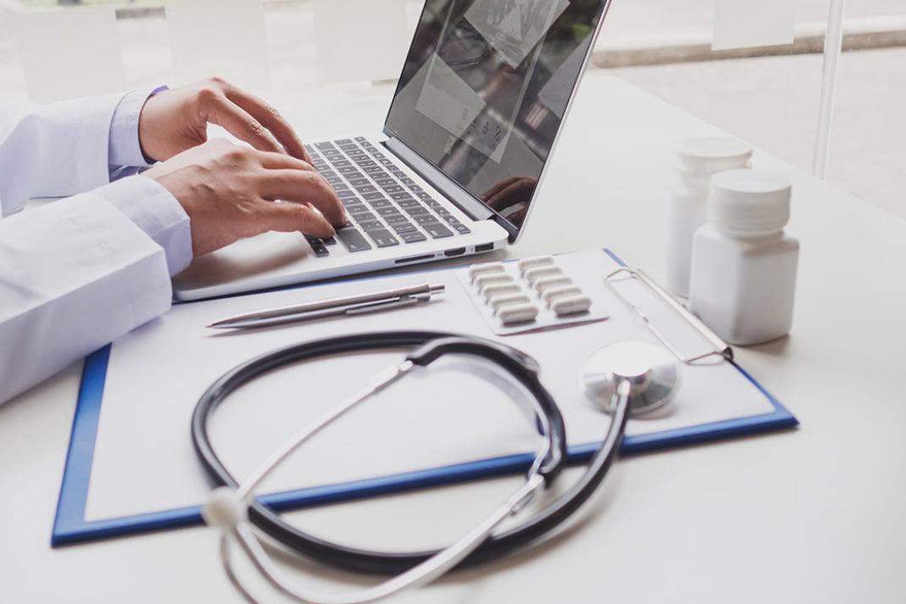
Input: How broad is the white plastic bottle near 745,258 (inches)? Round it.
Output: 2
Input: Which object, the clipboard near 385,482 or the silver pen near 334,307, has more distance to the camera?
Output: silver pen
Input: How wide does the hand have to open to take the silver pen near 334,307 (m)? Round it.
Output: 0.01
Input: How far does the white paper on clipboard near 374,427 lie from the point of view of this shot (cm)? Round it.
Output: 62
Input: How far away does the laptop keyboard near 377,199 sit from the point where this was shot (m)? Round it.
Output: 0.90
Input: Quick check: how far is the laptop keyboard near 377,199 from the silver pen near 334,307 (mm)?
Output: 180
